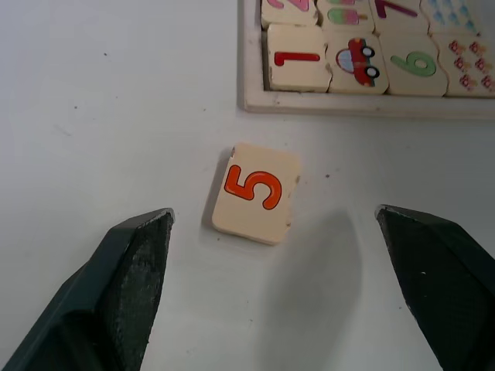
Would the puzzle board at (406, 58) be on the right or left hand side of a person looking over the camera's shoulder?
Right
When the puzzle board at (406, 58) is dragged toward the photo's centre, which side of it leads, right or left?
Left
